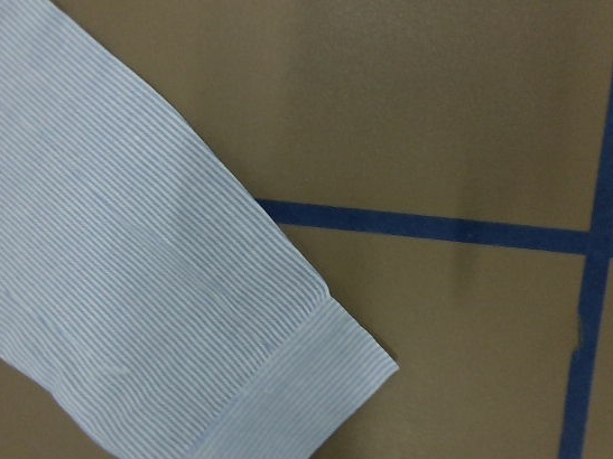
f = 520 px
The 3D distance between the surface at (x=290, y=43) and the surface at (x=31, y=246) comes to 14.9cm.
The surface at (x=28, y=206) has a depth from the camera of 23.4cm.
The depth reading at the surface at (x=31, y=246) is 23.5cm.
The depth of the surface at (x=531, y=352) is 22.5cm.
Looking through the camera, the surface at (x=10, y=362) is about 23.9cm away.
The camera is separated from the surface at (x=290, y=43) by 22.5cm.
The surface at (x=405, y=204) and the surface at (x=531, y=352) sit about 8.4cm from each other.
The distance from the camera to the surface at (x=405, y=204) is 22.5cm.
